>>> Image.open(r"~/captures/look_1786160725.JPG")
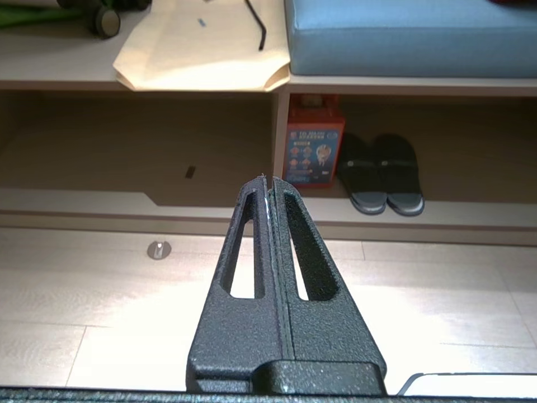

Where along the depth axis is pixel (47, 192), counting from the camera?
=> 88.5 cm
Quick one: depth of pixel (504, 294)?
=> 85.0 cm
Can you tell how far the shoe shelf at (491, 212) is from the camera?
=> 91.3 cm
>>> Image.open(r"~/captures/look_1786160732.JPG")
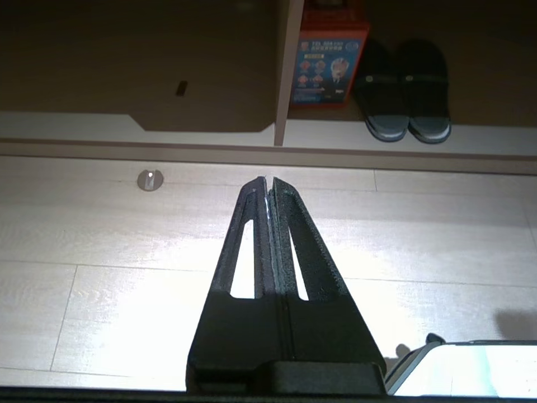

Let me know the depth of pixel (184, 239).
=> 73.6 cm
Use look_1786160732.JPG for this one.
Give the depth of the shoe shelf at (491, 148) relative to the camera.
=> 79.3 cm
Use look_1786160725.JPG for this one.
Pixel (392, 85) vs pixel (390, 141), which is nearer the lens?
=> pixel (392, 85)
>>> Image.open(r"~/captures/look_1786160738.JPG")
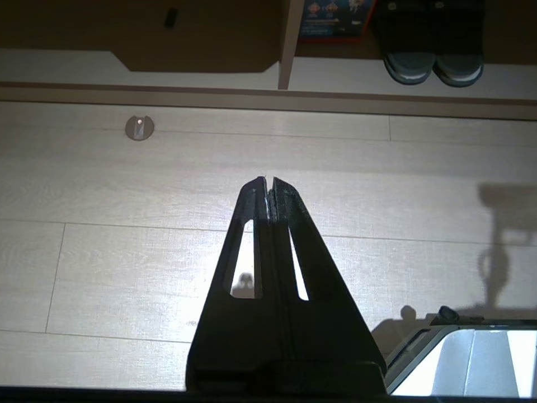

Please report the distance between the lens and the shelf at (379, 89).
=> 68.2 cm
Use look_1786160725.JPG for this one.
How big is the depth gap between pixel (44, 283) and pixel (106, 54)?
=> 13.4 cm
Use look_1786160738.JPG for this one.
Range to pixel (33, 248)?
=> 63.2 cm
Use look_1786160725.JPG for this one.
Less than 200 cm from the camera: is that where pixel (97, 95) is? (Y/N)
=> Y
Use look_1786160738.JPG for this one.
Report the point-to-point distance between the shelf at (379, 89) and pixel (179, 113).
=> 38.3 cm
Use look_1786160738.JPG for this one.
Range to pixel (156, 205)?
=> 67.1 cm
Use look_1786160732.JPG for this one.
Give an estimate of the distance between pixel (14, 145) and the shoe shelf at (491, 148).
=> 102.1 cm
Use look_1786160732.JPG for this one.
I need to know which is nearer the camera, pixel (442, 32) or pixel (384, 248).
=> pixel (384, 248)
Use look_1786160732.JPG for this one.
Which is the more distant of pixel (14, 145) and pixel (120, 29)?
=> pixel (120, 29)
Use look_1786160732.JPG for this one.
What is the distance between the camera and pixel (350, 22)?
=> 65.7 cm
